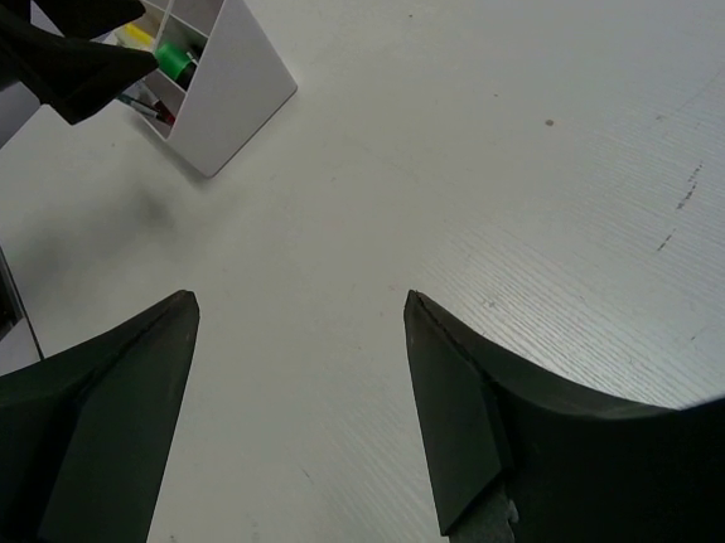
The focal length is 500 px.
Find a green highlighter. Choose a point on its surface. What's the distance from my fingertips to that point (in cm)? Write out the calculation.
Where the fingertips would meet: at (300, 303), depth ≈ 14.9 cm
Green highlighter: at (177, 63), depth ≈ 51.0 cm
Ahead = object depth - fingertip depth = 51.0 - 14.9 = 36.1 cm
Right of the fingertips ≈ -14.4 cm
Down from the fingertips ≈ -20.8 cm
Straight-line distance = √(ahead² + right² + down²) = √(36.1² + (-14.4)² + (-20.8)²) = 44.1 cm
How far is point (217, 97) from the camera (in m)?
0.483
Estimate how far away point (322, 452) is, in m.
0.354
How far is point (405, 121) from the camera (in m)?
0.455
